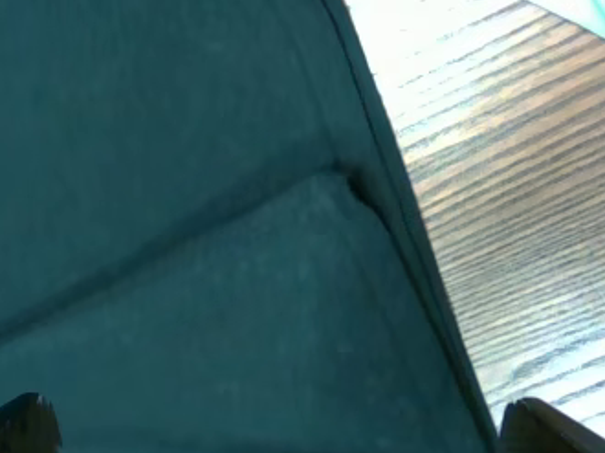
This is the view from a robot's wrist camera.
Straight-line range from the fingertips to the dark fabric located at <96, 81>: 212 millimetres.
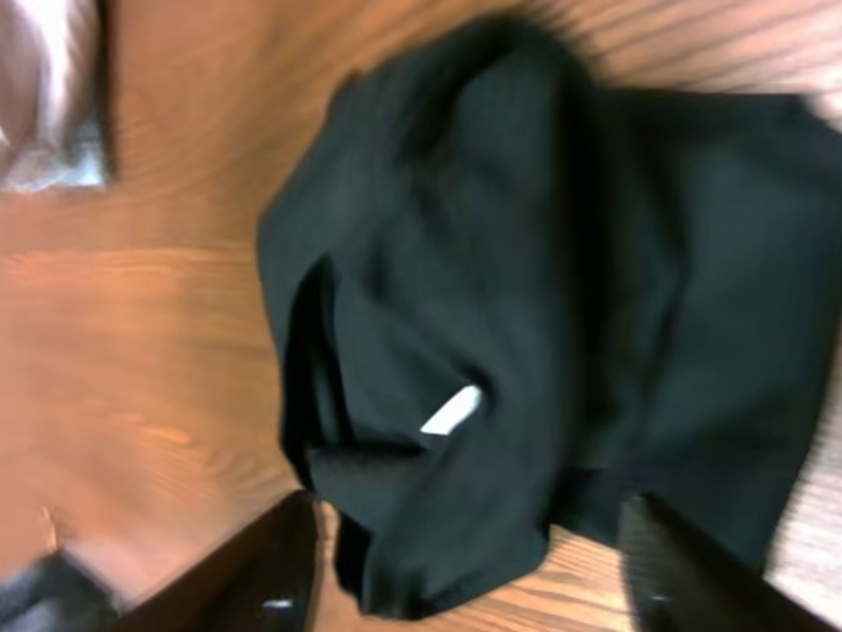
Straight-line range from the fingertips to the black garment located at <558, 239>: 129 millimetres.
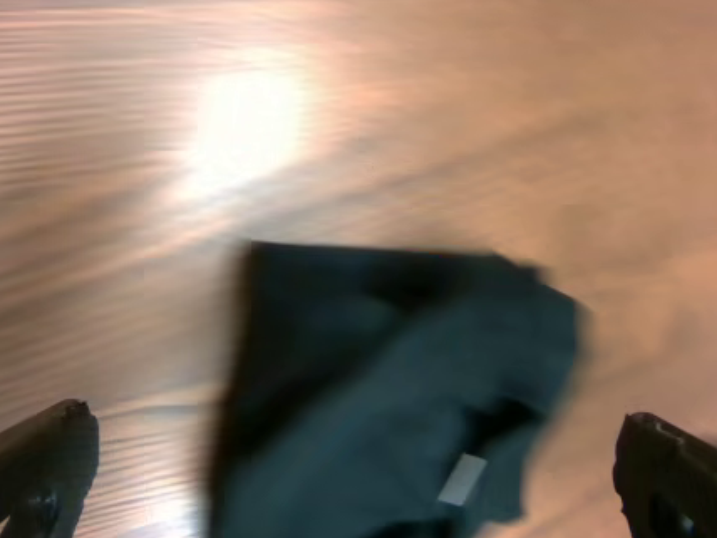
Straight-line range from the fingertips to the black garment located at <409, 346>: 222 millimetres.
